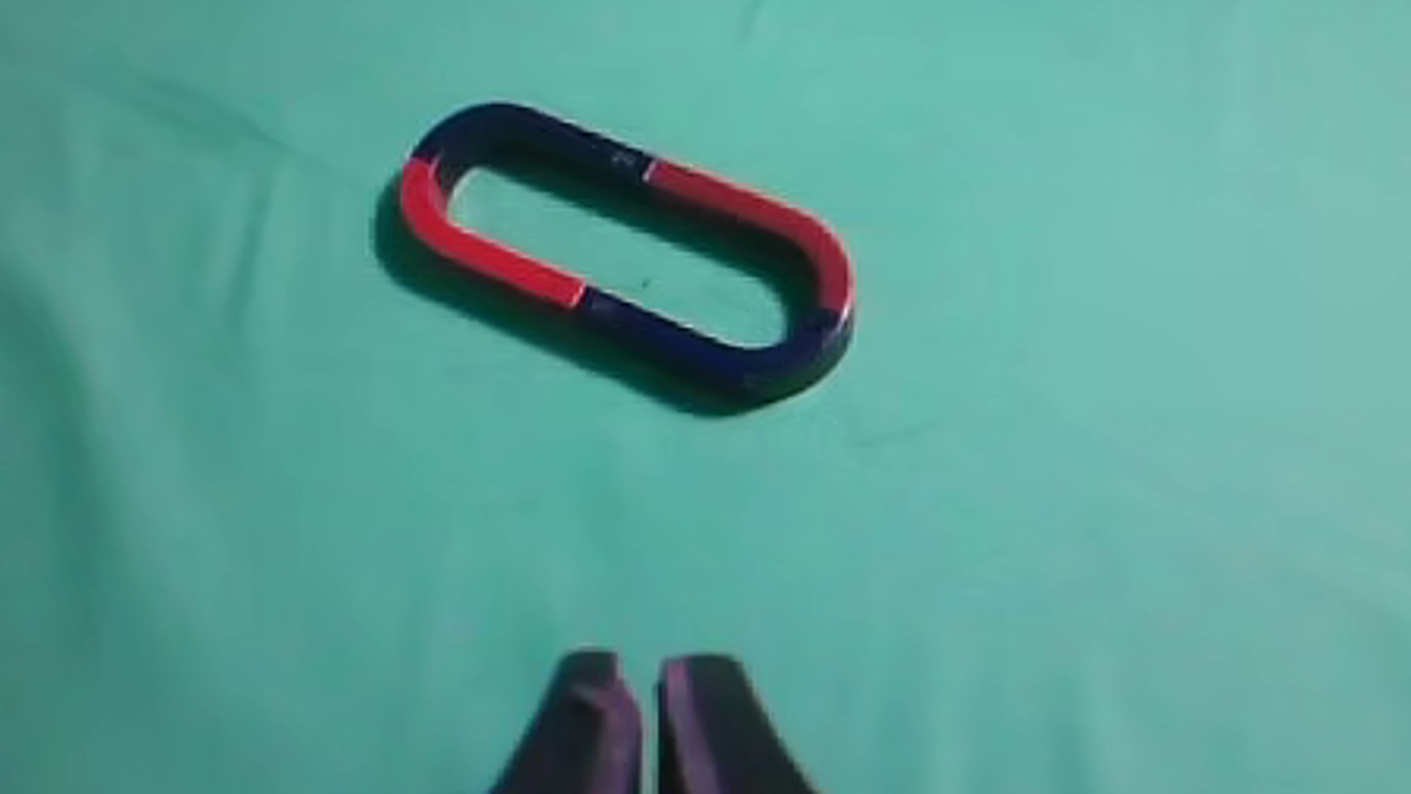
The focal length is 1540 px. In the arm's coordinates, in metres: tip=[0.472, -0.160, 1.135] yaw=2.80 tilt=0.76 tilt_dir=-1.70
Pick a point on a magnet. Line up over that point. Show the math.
Magnet: pixel (722, 348)
Going straight down, the gripper lands at: (850, 746)
Gap right in the picture ≈ -0.033 m
Gap up in the picture ≈ 0.119 m
Picture right, in the arm's axes = (cos(yaw), sin(yaw)) = (cos(2.80), sin(2.80)) = (-0.942, 0.335)
Picture up, in the arm's axes = (-sin(yaw), cos(yaw)) = (-0.335, -0.942)
Move = gap right × picture right + gap up × picture up = -0.033 × (-0.942, 0.335) + 0.119 × (-0.335, -0.942) = (-0.009, -0.123) m
Goal = tip + move = (0.472, -0.160) + (-0.009, -0.123) = (0.463, -0.283) m
Distance to move = √((-0.009)² + (-0.123)²) = 0.123 m
Lined up before moving (within 0.02 m)? 0.123 ≥ 0.02, so no
